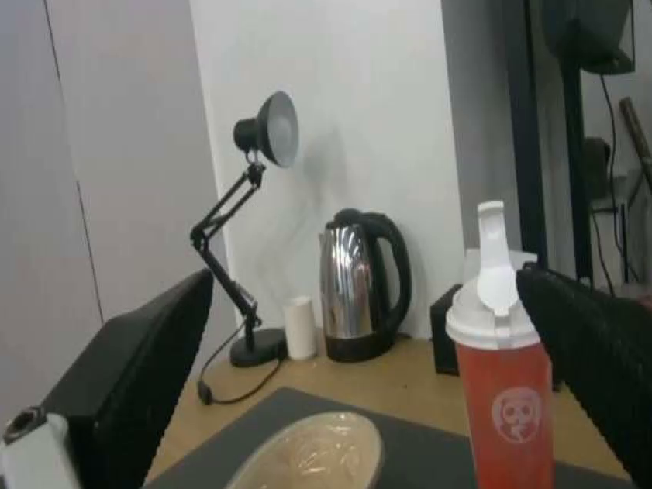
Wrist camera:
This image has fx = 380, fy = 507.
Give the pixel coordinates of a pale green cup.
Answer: I don't see the pale green cup anywhere in the frame.
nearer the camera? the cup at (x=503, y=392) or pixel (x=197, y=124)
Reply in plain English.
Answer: The cup at (x=503, y=392) is closest.
